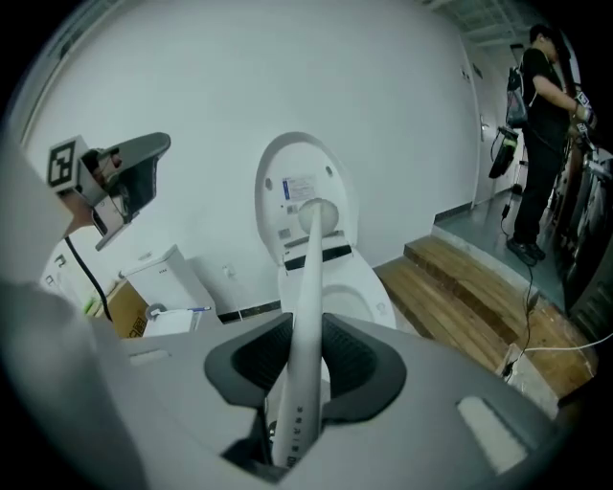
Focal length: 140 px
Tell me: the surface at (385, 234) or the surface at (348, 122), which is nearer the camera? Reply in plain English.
In the depth comparison of the surface at (385, 234) and the surface at (348, 122), the closer one is the surface at (348, 122).
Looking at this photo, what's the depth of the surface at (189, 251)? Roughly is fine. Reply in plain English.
The z-distance from the camera to the surface at (189, 251) is 25 inches.
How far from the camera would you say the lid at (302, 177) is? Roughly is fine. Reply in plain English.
The image puts the lid at (302, 177) at a depth of 23 inches.
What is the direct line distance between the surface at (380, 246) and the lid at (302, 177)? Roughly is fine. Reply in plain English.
The surface at (380, 246) and the lid at (302, 177) are 28 inches apart.
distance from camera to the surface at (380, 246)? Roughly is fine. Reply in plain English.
The range from the camera to the surface at (380, 246) is 38 inches.
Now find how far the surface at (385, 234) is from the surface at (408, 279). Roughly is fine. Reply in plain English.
The 3D distance between the surface at (408, 279) and the surface at (385, 234) comes to 14 inches.
